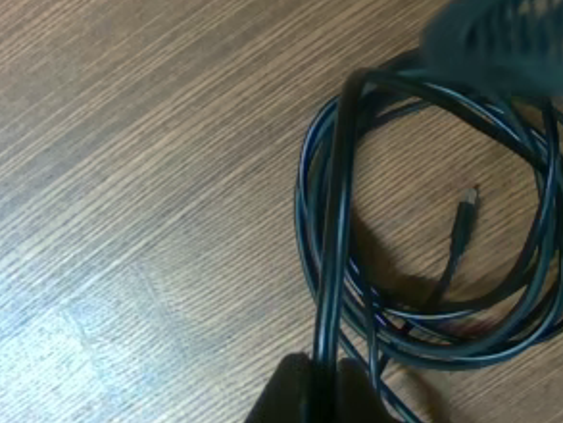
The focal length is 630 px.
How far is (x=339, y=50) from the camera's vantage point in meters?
0.260

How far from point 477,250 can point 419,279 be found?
26 millimetres

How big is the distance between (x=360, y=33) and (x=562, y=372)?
16.2cm

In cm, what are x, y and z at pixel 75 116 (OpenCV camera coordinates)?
(-8.9, -4.2, 27.7)

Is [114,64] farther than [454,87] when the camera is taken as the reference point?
Yes

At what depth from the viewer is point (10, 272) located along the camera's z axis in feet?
0.922

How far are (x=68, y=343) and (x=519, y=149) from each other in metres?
0.206

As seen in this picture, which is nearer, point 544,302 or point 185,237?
point 544,302

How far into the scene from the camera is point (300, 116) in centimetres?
26.3

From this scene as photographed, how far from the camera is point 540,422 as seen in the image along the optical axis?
0.250 meters

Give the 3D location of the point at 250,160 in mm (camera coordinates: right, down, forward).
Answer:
(-13, -22, 266)

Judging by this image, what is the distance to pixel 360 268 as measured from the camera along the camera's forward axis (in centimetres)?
25.5

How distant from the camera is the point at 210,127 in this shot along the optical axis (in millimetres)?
268

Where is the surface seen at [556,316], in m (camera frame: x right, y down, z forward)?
(0.109, 0.042, 0.243)

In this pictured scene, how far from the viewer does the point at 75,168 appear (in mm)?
277

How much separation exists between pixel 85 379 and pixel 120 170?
0.296 ft

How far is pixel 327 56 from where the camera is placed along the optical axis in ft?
0.856

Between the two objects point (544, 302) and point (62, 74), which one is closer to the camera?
point (544, 302)

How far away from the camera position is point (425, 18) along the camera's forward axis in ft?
0.837

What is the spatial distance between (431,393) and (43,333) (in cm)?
16.6

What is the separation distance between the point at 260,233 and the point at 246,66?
0.235ft
